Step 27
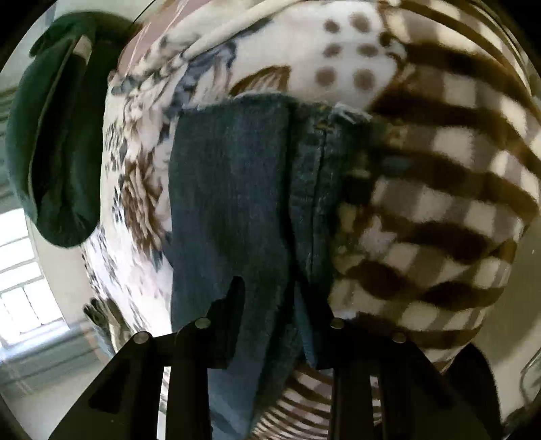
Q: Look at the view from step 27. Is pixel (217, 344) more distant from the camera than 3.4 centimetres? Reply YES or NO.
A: YES
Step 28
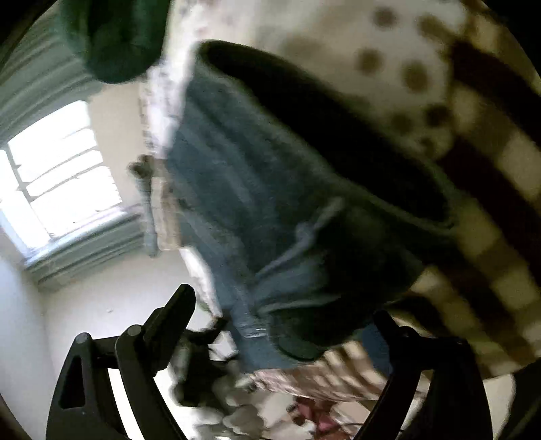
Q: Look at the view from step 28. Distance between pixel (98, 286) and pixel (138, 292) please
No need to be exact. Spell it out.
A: fifty-seven centimetres
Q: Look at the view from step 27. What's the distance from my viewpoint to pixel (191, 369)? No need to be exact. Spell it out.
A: five centimetres
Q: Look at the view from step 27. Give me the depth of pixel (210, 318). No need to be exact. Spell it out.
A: seven centimetres
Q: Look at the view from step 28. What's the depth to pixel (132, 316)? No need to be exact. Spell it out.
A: one hundred eighty-nine centimetres
